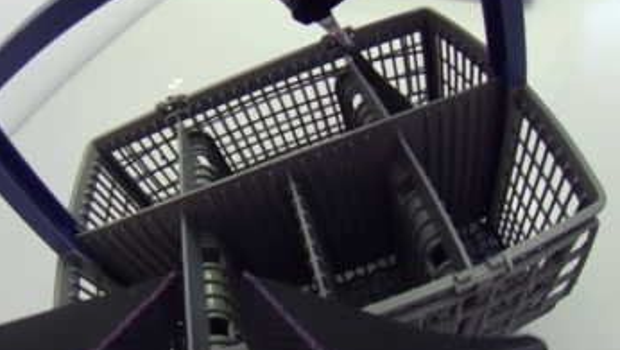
**Report the depth value at point (117, 241). Tell me briefly.**
Estimated at 0.18 m.

**What distance separates point (484, 245) from the camera? Tell me briefly.**
It's 0.23 m away.

**Compared with point (344, 24), is point (138, 311) farther from the camera? Return a boolean.**
false

**What's the distance to point (189, 153) from the camera position? Tell me briefly.**
That's 0.22 m.

